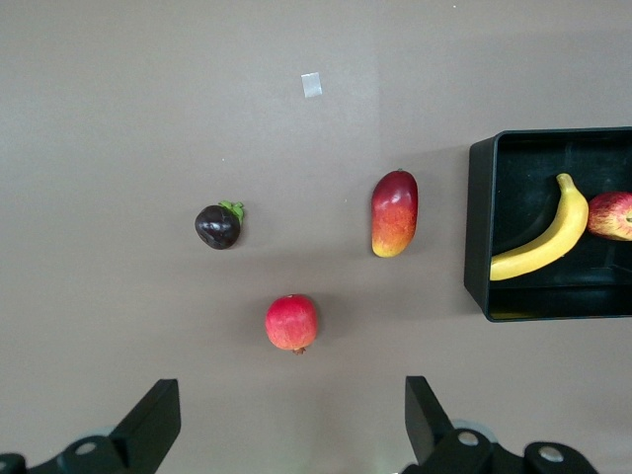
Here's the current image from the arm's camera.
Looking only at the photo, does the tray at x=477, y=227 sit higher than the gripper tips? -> yes
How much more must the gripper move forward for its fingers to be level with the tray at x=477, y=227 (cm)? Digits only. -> 35.9
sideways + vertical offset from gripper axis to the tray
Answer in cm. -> right by 22.4 / up by 5.0
